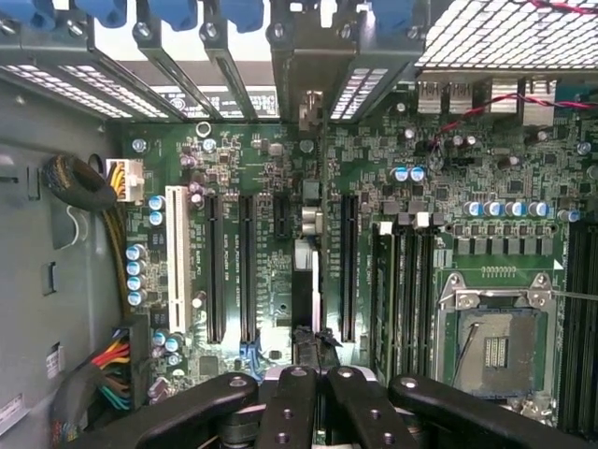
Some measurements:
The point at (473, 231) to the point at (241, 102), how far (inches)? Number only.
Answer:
6.2
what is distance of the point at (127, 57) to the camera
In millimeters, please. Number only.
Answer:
123
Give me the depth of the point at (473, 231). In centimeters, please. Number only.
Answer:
22.6
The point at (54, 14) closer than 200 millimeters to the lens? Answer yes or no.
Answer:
Yes.
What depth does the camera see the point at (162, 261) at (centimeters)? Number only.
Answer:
22.4
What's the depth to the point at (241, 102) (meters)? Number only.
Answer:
0.177
